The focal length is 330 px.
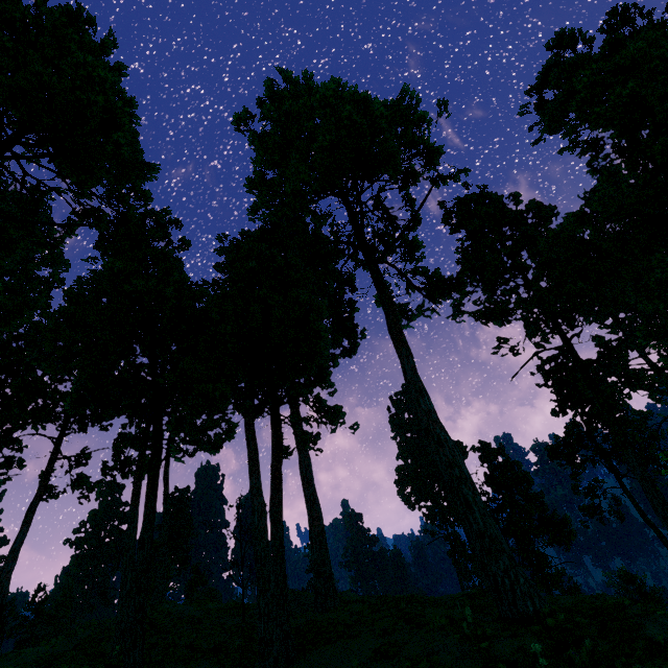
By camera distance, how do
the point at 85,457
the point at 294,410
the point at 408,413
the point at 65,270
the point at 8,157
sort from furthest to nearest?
the point at 408,413
the point at 65,270
the point at 85,457
the point at 294,410
the point at 8,157

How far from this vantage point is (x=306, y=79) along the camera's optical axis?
27047mm

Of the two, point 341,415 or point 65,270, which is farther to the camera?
point 65,270

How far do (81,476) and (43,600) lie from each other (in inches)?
1009

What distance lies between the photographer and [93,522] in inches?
2763

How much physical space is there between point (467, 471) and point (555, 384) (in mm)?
28111

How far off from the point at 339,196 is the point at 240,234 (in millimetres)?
7613

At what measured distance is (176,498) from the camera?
213 ft

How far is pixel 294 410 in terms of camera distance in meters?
26.6

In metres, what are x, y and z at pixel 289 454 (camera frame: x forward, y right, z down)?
(32.22, -4.28, 11.63)

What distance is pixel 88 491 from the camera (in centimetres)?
2928

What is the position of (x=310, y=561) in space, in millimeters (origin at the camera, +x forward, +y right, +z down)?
(73375, -5159, 49872)

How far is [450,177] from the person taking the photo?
939 inches

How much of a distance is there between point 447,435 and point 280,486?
8504 mm

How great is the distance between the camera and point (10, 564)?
2238 cm

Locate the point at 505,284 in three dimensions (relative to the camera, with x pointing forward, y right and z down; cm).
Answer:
(2797, 1438, -415)

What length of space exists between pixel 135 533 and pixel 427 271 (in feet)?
83.1

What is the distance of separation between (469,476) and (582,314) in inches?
970

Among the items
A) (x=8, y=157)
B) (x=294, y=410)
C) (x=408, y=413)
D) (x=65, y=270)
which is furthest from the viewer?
(x=408, y=413)

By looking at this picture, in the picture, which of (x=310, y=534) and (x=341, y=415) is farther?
(x=310, y=534)

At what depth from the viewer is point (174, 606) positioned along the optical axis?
1080 inches

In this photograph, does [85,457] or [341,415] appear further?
[85,457]

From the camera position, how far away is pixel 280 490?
651 inches
